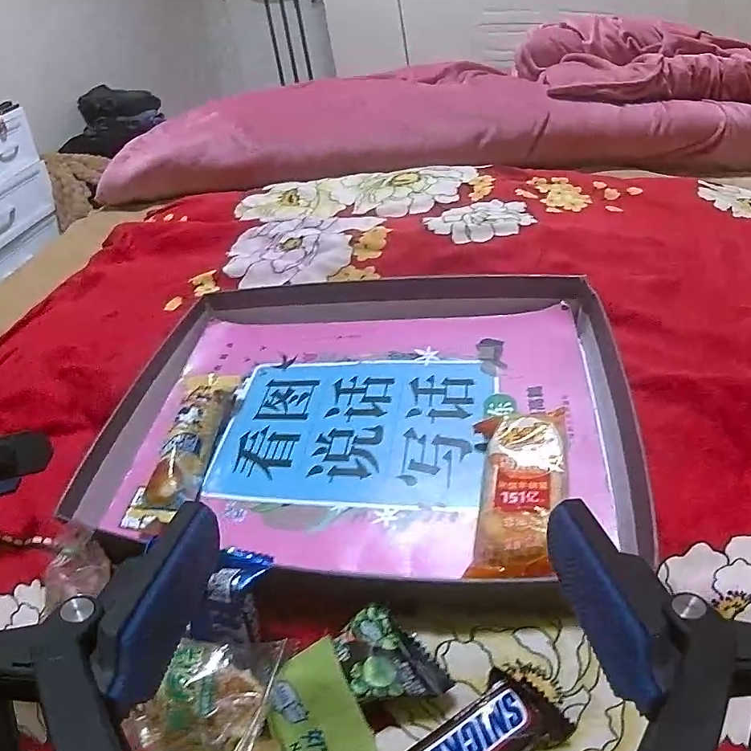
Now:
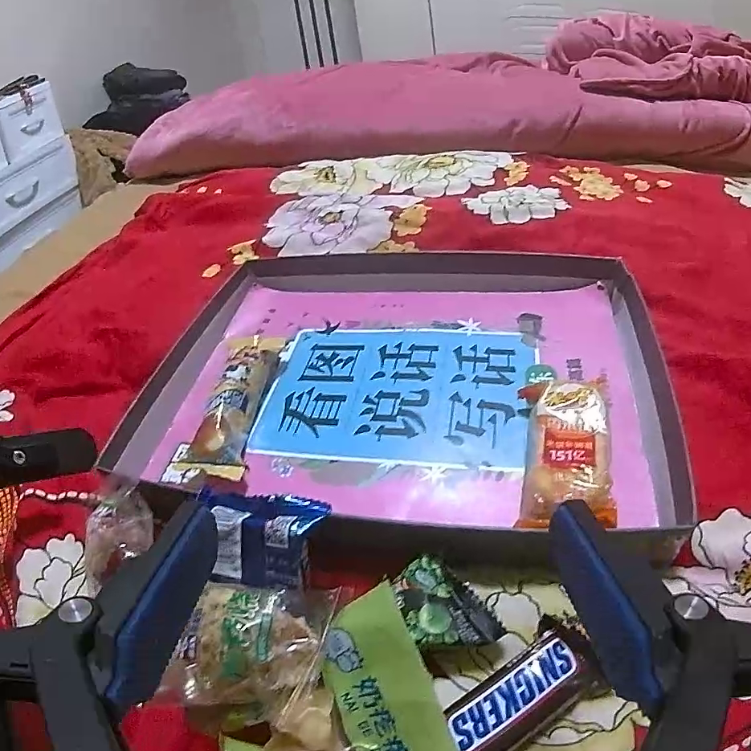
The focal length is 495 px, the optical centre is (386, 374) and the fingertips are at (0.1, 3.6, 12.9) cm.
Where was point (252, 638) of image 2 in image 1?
[196, 693]
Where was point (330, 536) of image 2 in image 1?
[274, 588]
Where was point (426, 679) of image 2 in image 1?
[368, 735]
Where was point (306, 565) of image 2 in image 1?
[252, 617]
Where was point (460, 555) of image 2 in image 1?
[410, 601]
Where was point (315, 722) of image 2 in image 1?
out of view
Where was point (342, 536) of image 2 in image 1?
[286, 587]
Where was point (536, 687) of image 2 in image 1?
[484, 741]
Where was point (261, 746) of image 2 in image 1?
out of view
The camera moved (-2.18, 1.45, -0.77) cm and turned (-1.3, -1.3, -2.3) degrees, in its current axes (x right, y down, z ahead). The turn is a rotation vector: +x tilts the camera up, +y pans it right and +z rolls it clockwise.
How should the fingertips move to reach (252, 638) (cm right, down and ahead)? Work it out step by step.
In image 1: (196, 693)
Lens distortion: too large to triangulate
Depth ≈ 15.1 cm
Right of the camera ≈ -4.7 cm
Down from the camera ≈ 9.3 cm
From the fingertips = (right, down, depth) - fingertips = (-4.7, 9.3, 15.1) - (0.1, 3.6, 12.9) = (-4.8, 5.7, 2.2) cm
Is that point where the fingertips would close? no
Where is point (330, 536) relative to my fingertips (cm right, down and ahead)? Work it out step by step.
In image 1: (274, 588)
Lens distortion: too large to triangulate
Depth ≈ 20.7 cm
Right of the camera ≈ -2.4 cm
Down from the camera ≈ 7.1 cm
From the fingertips = (right, down, depth) - fingertips = (-2.4, 7.1, 20.7) - (0.1, 3.6, 12.9) = (-2.5, 3.5, 7.8) cm
Is that point where the fingertips would close? no
